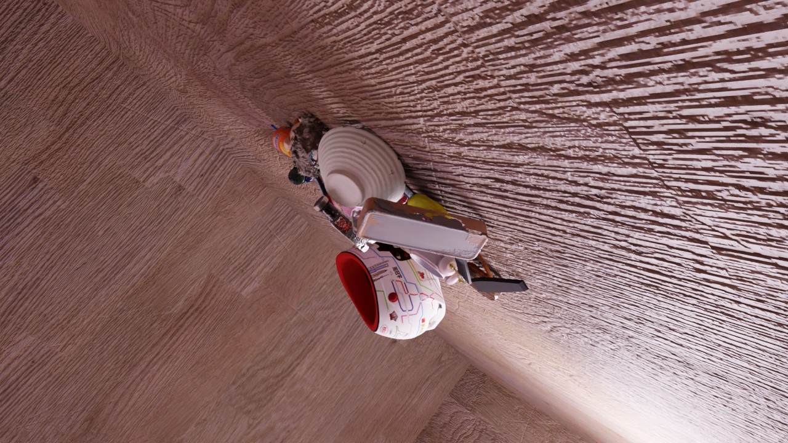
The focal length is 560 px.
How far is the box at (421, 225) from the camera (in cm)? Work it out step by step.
Edges: (359, 215), (485, 243)
Actual span ≈ 22.2 cm
Apparent span = sqrt((485 - 359)^2 + (243 - 215)^2) = 129 px
Depth = focal length * actual span / apparent span = 560 * 22.2 / 129 = 96.4 cm
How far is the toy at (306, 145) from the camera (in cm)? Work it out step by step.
Edges: (312, 114), (302, 175)
Actual span ≈ 13.1 cm
Apparent span = sqrt((312 - 302)^2 + (175 - 114)^2) = 62 px
Depth = focal length * actual span / apparent span = 560 * 13.1 / 62 = 118.3 cm
